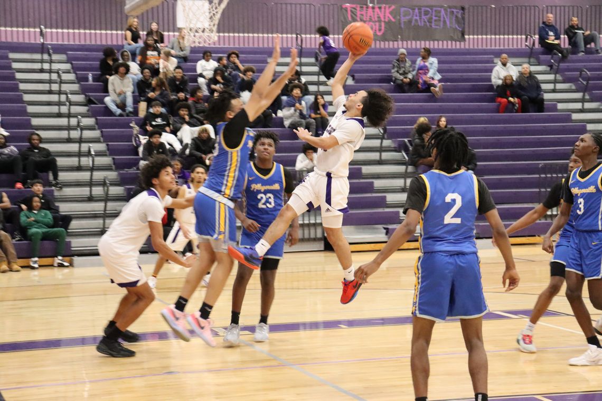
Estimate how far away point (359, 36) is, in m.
6.90
